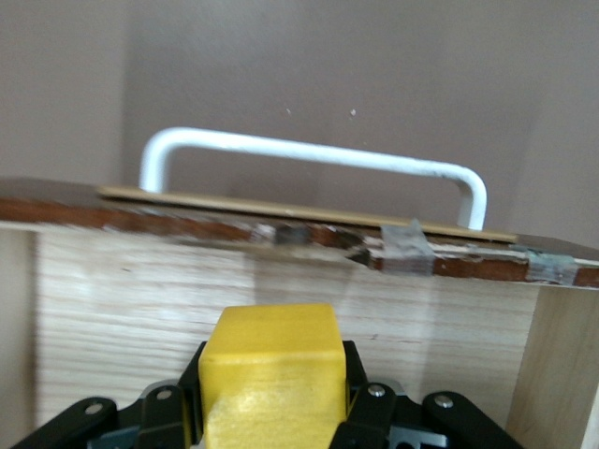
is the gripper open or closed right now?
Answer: It's closed on a yellow block.
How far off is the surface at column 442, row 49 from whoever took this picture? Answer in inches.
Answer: 11.7 inches
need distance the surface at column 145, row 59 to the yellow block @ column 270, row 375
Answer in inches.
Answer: 10.5 inches
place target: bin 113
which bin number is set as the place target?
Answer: The place target is bin 113.
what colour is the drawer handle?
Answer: White
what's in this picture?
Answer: A black gripper holds a yellow block in front of a wooden drawer that has a white handle and bits of tape along its worn top edge.
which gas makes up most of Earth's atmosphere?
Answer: Nitrogen
